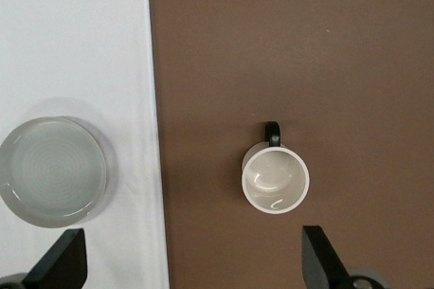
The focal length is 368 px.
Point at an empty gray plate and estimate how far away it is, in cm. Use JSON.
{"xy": [51, 170], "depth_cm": 60.2}
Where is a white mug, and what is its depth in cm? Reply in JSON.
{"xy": [273, 178], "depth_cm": 59.0}
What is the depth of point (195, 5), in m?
0.585
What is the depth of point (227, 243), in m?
0.606
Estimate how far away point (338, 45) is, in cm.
58.0
